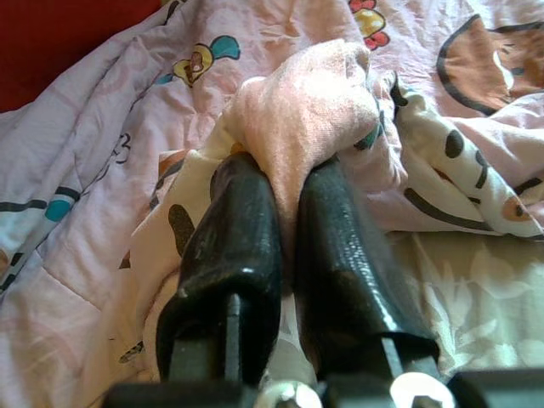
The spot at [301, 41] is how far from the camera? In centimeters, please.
Approximately 50.2 centimeters
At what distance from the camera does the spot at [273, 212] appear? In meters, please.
Approximately 0.060 meters
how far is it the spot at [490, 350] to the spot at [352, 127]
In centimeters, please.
Approximately 31.0 centimeters
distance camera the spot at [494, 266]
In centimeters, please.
Approximately 32.6 centimeters
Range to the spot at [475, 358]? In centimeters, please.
Approximately 28.8 centimeters
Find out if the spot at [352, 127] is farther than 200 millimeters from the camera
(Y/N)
N
